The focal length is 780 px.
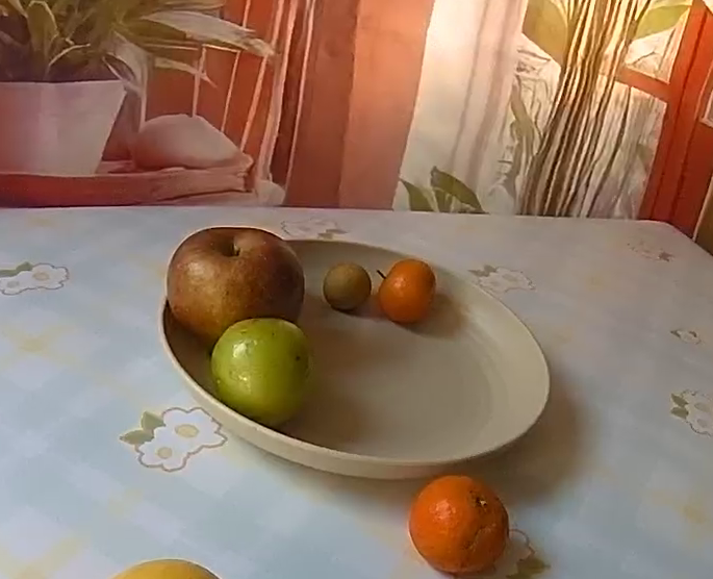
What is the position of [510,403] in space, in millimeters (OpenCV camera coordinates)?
(78, 55, 388)

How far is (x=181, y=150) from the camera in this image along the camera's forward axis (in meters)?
0.645

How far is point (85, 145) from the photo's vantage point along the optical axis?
614 mm

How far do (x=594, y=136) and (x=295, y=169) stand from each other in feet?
1.019

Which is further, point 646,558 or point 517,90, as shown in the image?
point 517,90

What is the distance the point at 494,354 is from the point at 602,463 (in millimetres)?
87

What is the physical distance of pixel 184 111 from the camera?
630 millimetres

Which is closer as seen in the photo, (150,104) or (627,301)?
(627,301)

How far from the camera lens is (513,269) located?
1.827ft

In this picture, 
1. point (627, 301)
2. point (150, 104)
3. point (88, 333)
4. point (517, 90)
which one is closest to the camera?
point (88, 333)

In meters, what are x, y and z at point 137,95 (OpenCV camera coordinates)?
(-0.171, -0.163, 0.609)

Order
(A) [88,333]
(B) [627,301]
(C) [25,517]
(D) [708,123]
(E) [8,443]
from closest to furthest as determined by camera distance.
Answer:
(C) [25,517] → (E) [8,443] → (A) [88,333] → (B) [627,301] → (D) [708,123]

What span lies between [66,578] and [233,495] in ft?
0.261

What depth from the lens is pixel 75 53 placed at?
575mm

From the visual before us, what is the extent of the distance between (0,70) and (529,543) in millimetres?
517

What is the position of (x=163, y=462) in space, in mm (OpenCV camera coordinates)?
(-81, 72, 318)

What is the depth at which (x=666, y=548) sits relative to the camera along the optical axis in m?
0.330

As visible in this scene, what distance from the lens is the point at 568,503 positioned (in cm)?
34.5

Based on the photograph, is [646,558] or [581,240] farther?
[581,240]

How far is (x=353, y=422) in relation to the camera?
1.179 feet

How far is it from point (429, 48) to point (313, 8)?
0.114 meters

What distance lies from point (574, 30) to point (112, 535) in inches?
24.80

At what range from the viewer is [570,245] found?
2.037 feet
